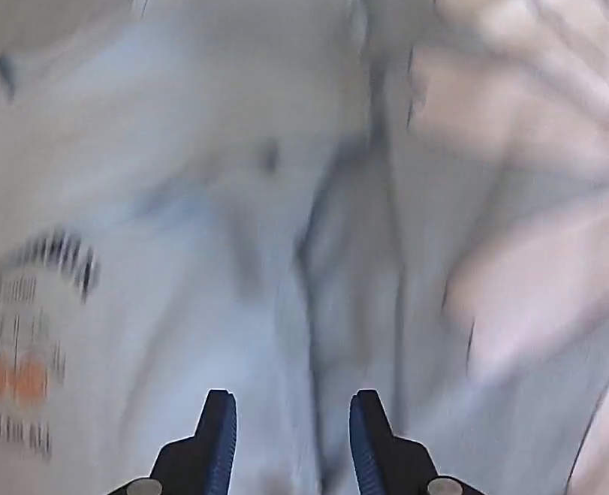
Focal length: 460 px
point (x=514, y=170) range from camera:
13.3 centimetres
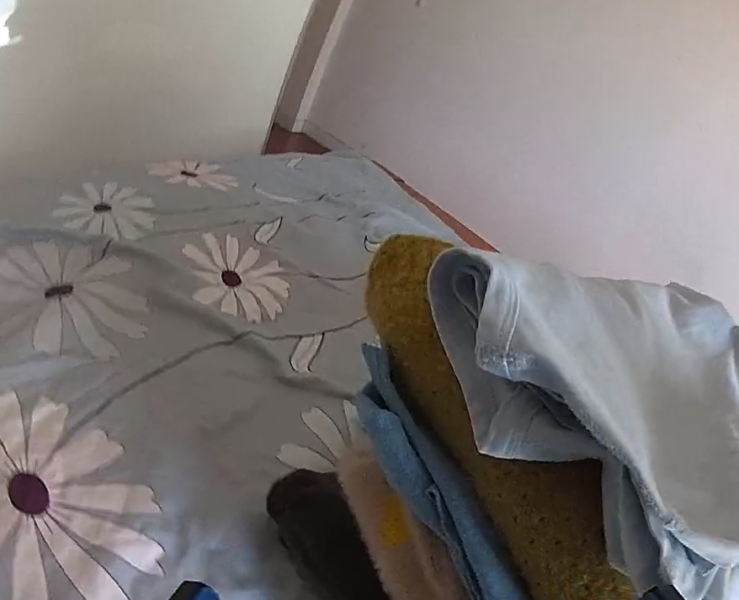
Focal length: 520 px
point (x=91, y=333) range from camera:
48.0 centimetres
